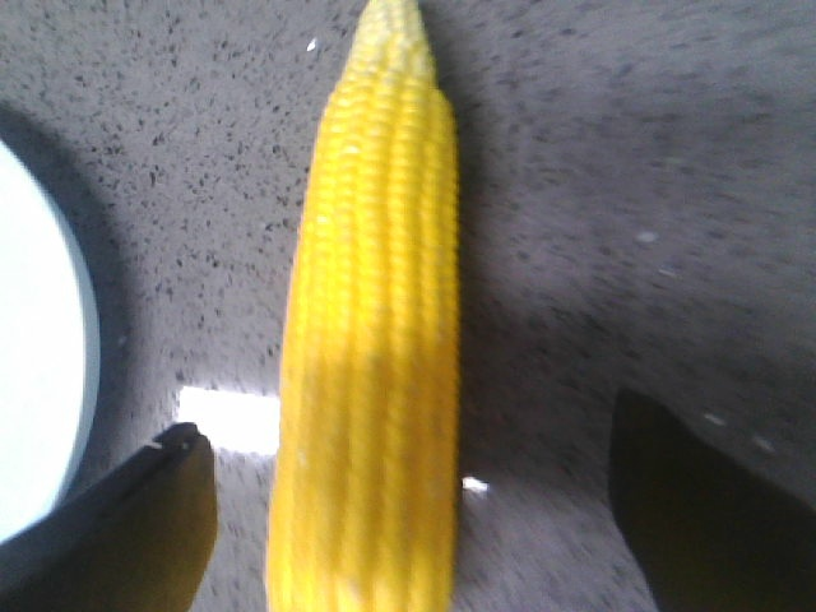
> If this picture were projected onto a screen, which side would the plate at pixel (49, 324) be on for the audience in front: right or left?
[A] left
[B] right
[A] left
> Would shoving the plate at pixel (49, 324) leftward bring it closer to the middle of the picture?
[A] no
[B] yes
[A] no
